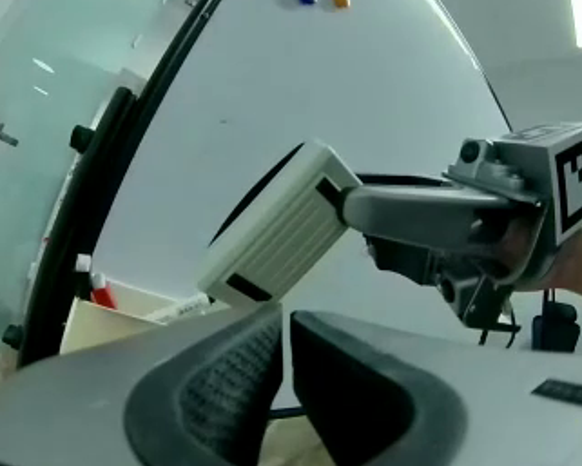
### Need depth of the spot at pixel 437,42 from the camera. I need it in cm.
about 46.3 cm

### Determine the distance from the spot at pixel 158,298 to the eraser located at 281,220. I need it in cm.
about 17.7 cm

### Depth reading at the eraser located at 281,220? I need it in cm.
about 15.1 cm

